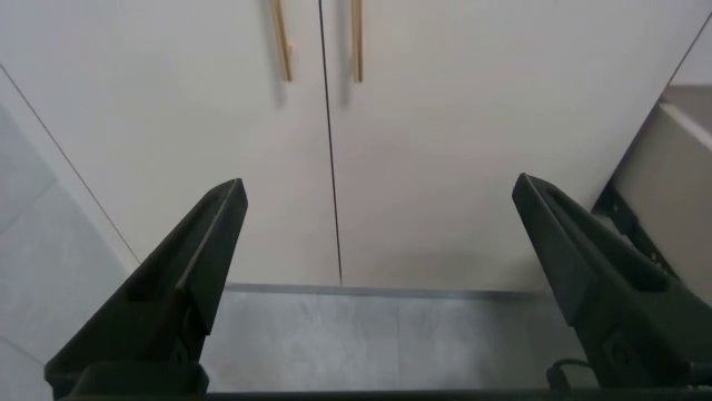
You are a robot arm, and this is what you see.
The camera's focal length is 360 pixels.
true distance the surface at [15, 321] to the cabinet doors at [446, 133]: 60.5 centimeters.
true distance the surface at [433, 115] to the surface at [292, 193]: 22.0 centimeters.
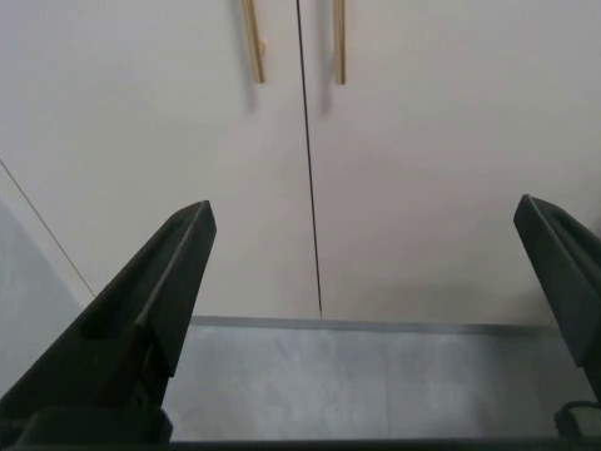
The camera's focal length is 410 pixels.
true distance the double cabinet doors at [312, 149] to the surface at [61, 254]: 40.5 centimeters.
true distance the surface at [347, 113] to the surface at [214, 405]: 53.8 centimeters.
